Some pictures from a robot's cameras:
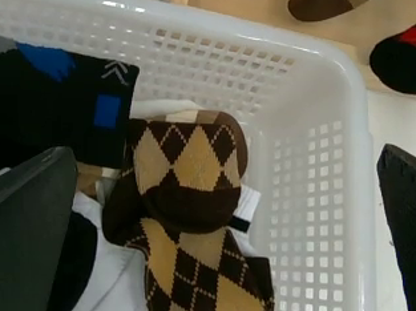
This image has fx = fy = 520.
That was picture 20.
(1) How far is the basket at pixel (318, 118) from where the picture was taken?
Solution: About 38.0 cm
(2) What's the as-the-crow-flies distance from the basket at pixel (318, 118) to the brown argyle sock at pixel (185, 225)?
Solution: About 12.3 cm
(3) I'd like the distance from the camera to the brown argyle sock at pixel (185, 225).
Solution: About 37.8 cm
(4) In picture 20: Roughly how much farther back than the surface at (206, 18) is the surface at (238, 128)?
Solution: About 8.8 cm
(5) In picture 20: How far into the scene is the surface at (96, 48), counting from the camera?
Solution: About 35.3 cm
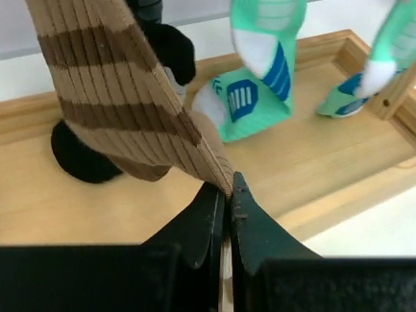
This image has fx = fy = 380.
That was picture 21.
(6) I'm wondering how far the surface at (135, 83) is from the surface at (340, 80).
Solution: About 49.3 cm
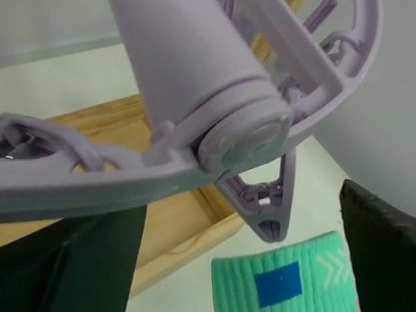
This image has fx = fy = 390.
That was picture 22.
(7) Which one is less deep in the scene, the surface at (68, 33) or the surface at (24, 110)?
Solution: The surface at (24, 110)
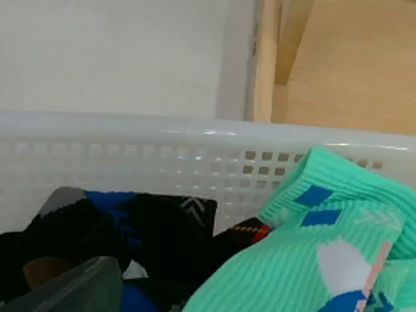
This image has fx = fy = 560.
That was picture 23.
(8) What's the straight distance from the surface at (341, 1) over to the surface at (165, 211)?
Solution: About 31.0 cm
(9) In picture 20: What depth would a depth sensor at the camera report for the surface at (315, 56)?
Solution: About 35.6 cm
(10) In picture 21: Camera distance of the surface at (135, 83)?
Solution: About 10.7 cm
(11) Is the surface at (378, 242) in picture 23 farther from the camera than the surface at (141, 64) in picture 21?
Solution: Yes
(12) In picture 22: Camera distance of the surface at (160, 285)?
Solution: About 48.3 cm
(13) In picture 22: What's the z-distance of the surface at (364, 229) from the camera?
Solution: About 11.8 cm
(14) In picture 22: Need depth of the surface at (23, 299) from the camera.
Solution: About 7.3 cm
